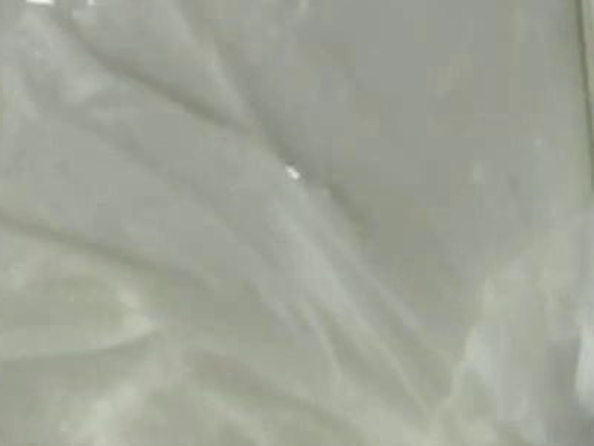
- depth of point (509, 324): 0.162 metres
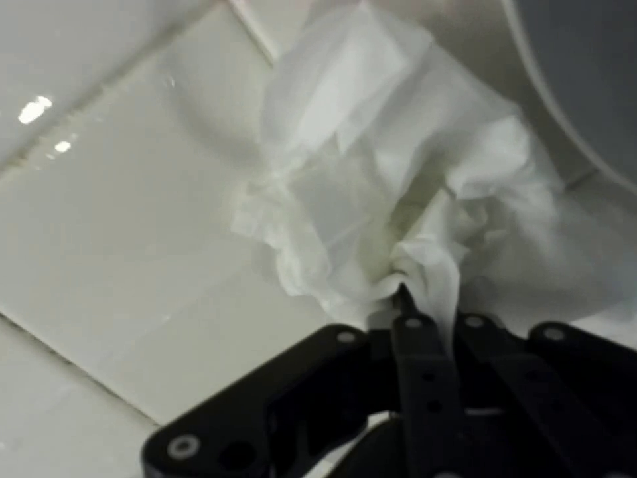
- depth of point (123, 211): 0.144 metres
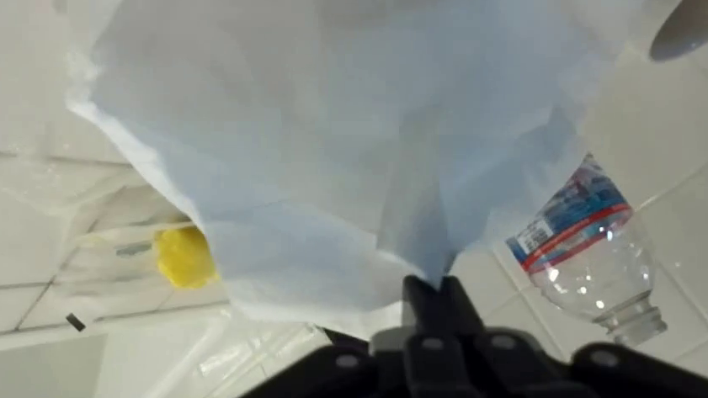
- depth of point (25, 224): 0.316 metres
